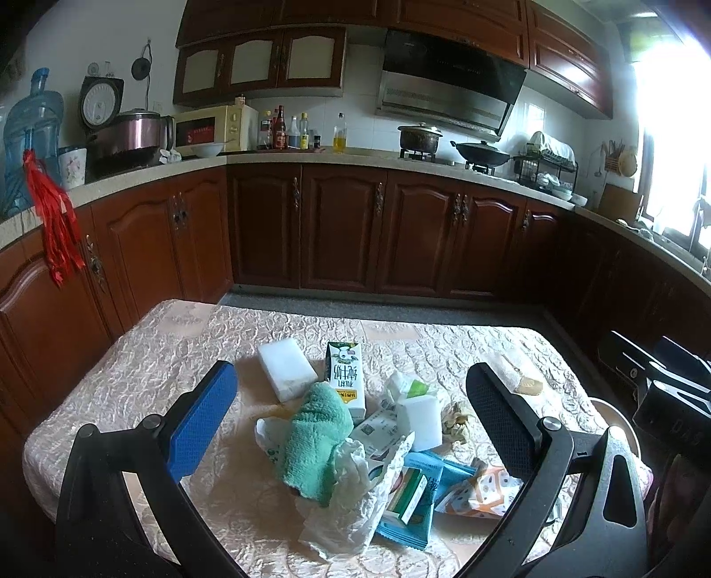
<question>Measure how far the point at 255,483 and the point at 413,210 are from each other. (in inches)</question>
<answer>roughly 44in</answer>
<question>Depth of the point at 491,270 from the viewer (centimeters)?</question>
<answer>roughly 125cm</answer>
